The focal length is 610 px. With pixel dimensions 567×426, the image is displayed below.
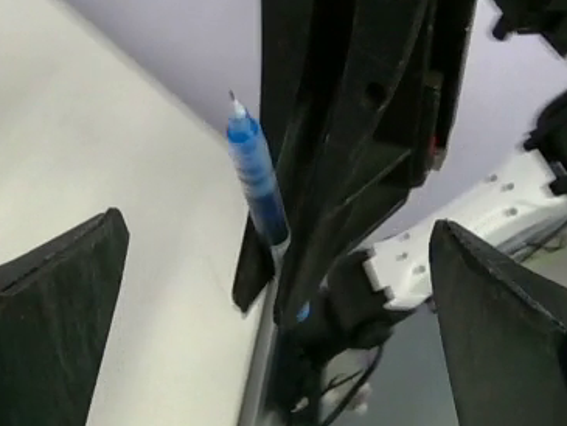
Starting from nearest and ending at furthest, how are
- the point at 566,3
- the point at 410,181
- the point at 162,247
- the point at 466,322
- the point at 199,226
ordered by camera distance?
the point at 466,322
the point at 410,181
the point at 566,3
the point at 162,247
the point at 199,226

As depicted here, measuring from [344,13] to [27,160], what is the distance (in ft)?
1.526

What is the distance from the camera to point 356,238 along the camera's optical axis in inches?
8.88

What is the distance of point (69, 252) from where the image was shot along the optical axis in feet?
0.382

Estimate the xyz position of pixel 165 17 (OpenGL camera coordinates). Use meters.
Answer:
(-0.156, 0.258, -0.790)

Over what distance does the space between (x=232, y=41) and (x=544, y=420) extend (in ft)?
2.526

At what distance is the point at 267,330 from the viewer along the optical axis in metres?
0.678

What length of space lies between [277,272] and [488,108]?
27.52 inches

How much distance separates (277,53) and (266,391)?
0.487 meters

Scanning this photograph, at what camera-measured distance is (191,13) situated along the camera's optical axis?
78.2 cm

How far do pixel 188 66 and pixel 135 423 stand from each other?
0.490m

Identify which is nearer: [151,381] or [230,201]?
[151,381]

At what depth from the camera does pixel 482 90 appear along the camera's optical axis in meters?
0.803

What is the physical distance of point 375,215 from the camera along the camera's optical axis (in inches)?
9.08

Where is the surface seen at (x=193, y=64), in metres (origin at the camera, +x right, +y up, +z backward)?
(-0.124, 0.204, -0.826)

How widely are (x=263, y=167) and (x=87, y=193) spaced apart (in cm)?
48.5

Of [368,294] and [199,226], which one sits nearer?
[368,294]

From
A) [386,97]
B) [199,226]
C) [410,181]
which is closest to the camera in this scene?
[386,97]

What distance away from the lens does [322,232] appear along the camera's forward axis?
0.653ft

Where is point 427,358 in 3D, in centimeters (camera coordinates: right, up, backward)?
(21.1, -21.0, -89.9)

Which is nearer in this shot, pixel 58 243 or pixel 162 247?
pixel 58 243

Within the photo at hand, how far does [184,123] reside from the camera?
79.1 centimetres

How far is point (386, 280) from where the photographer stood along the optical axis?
0.593 meters
